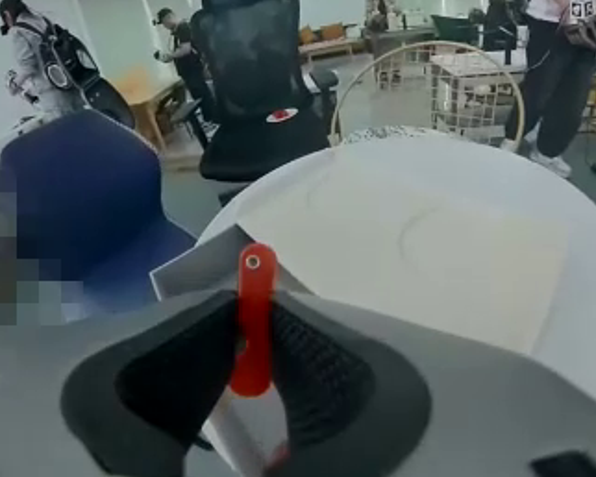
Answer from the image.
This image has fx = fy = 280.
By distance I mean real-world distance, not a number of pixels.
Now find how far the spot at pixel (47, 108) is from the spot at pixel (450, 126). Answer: 2.621 m
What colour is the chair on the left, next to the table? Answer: The chair on the left is dark blue.
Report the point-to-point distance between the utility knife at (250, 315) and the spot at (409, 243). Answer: 0.144 m
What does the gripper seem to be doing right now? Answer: holding or picking up a small handheld item
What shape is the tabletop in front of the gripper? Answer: round
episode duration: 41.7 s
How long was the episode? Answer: 41.7 s
